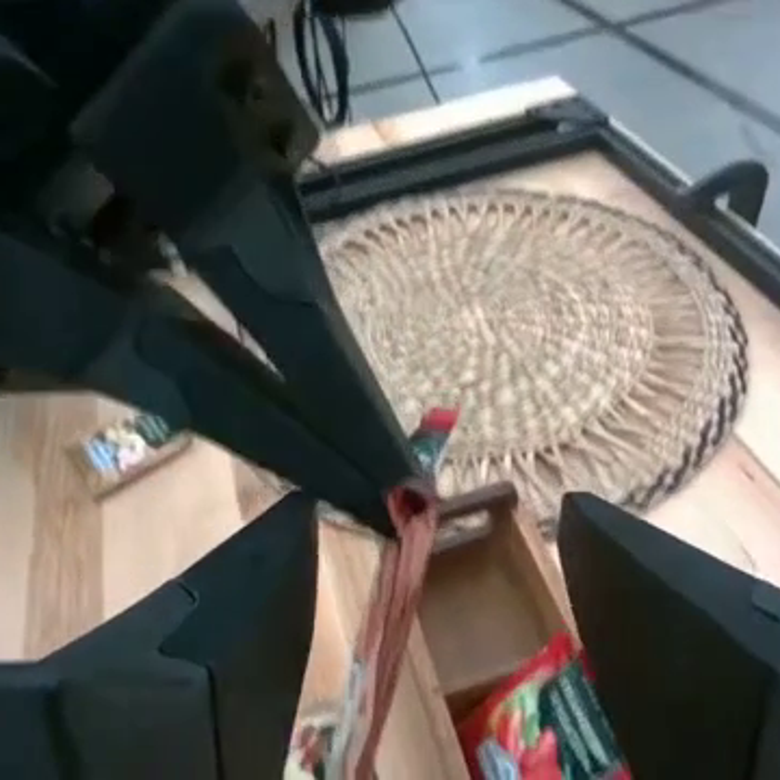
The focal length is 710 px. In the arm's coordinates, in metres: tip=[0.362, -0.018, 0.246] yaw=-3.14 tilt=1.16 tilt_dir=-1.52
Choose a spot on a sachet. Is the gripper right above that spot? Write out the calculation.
Sachet: at (393, 586)
Where the gripper would land: (442, 535)
Error right in the image ≈ -0.008 m
Error up in the image ≈ -0.005 m
Image right, in the arm's axes = (cos(yaw), sin(yaw)) = (cos(-3.14), sin(-3.14)) = (-1.000, -0.002)
Image up, in the arm's axes = (-sin(yaw), cos(yaw)) = (0.002, -1.000)
Move = error right × image right + error up × image up = -0.008 × (-1.000, -0.002) + (-0.005) × (0.002, -1.000) = (0.008, 0.005) m
Target = tip + move = (0.362, -0.018) + (0.008, 0.005) = (0.370, -0.013) m
Length of the move = √(0.008² + 0.005²) = 0.009 m
Lined up (within 0.02 m)? 0.009 < 0.02, so yes
